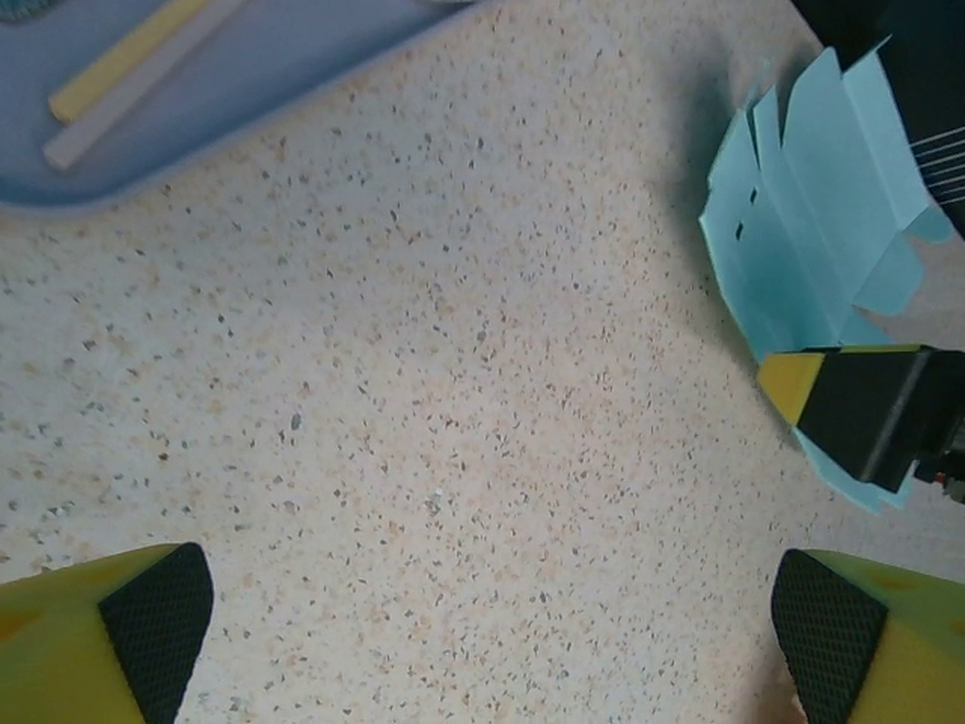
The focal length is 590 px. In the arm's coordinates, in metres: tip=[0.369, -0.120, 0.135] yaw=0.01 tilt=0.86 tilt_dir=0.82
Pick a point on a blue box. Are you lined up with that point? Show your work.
Blue box: pixel (816, 227)
Going straight down, the gripper lands at: (256, 498)
Error right in the image ~ 0.395 m
Error up in the image ~ 0.174 m
Image right, in the arm's axes = (cos(yaw), sin(yaw)) = (cos(0.01), sin(0.01)) = (1.000, 0.010)
Image up, in the arm's axes = (-sin(yaw), cos(yaw)) = (-0.010, 1.000)
Move = error right * image right + error up * image up = 0.395 * (1.000, 0.010) + 0.174 * (-0.010, 1.000) = (0.393, 0.178) m
Target = tip + move = (0.369, -0.120) + (0.393, 0.178) = (0.762, 0.058) m
Length of the move = sqrt(0.393**2 + 0.178**2) = 0.431 m
Lined up (within 0.02 m)? 0.431 >= 0.02, so no
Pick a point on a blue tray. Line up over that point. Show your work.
Blue tray: pixel (257, 91)
Going straight down, the gripper lands at: (256, 498)
Error right in the image ~ -0.009 m
Error up in the image ~ 0.135 m
Image right, in the arm's axes = (cos(yaw), sin(yaw)) = (cos(0.01), sin(0.01)) = (1.000, 0.010)
Image up, in the arm's axes = (-sin(yaw), cos(yaw)) = (-0.010, 1.000)
Move = error right * image right + error up * image up = -0.009 * (1.000, 0.010) + 0.135 * (-0.010, 1.000) = (-0.010, 0.135) m
Target = tip + move = (0.369, -0.120) + (-0.010, 0.135) = (0.359, 0.015) m
Length of the move = sqrt((-0.010)**2 + 0.135**2) = 0.135 m
Lined up before the move (within 0.02 m)? 0.135 >= 0.02, so no
